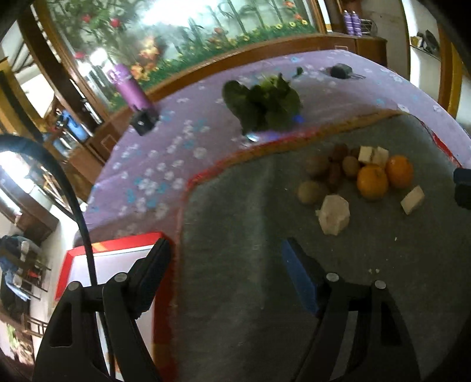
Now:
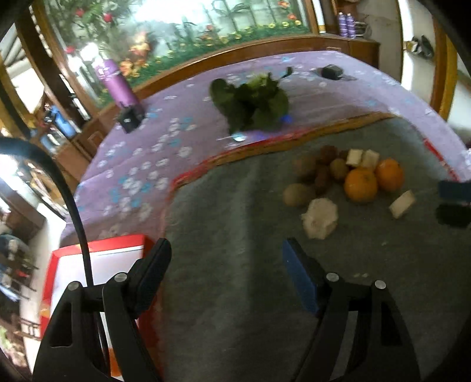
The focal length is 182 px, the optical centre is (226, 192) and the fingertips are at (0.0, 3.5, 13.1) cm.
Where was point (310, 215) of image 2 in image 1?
[323, 211]
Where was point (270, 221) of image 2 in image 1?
[285, 217]
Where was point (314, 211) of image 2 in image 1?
[327, 207]
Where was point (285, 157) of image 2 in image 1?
[299, 156]
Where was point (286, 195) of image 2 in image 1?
[300, 193]
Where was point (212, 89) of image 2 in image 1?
[225, 91]
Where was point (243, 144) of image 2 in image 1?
[256, 144]
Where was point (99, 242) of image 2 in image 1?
[114, 241]
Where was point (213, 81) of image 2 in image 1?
[225, 83]
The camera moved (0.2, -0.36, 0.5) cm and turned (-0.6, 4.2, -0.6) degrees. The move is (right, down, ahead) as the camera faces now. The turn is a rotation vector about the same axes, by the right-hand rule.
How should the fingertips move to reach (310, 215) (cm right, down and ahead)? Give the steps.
Match in image 1: (323, 211)
Lens distortion: too large to triangulate
Depth ≈ 13.6 cm
Right of the camera ≈ 6.9 cm
Down from the camera ≈ 1.9 cm
From the fingertips = (right, down, depth) - fingertips = (6.9, 1.9, 13.6) - (0.0, 3.5, 13.1) = (6.9, -1.6, 0.5) cm
If I closed now, would that point be between the fingertips? no
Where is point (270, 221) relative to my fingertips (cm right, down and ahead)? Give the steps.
Match in image 1: (285, 217)
Lens distortion: small
Without the rotation = (285, 217) rotated by (0.6, -4.2, 0.6) degrees = (270, 215)
Parallax in y = 215 - 221 = -6 px, too small to triangulate
Depth ≈ 16.1 cm
Right of the camera ≈ 4.1 cm
Down from the camera ≈ 2.7 cm
From the fingertips = (right, down, depth) - fingertips = (4.1, 2.7, 16.1) - (0.0, 3.5, 13.1) = (4.1, -0.8, 3.0) cm
If I closed now, would that point be between the fingertips? no
